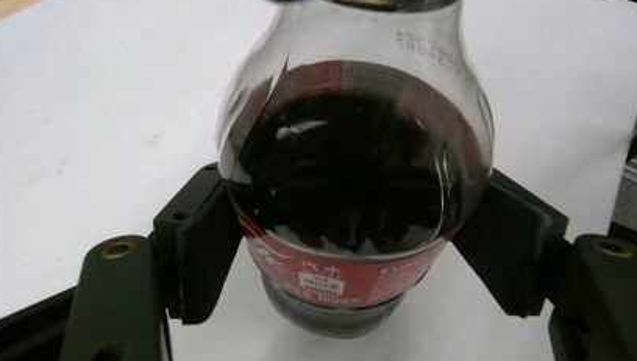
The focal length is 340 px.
The depth of the surface at [580, 250] is 6.6 centimetres.
The camera sees the surface at [578, 138] at a depth of 24.3 centimetres.
When the surface at [592, 155] and the surface at [319, 303] are compared by distance to the camera, the closer is the surface at [319, 303].
From the camera's viewpoint, the closer of the surface at [39, 333] and the surface at [200, 147] is the surface at [39, 333].
